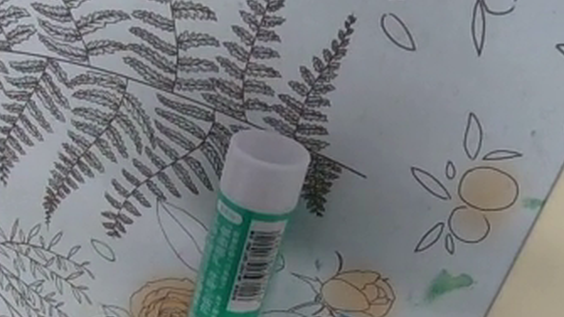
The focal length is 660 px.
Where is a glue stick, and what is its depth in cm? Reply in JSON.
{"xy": [263, 171], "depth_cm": 15.2}
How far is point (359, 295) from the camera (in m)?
0.177
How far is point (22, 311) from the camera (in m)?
0.228
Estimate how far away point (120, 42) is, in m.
0.168
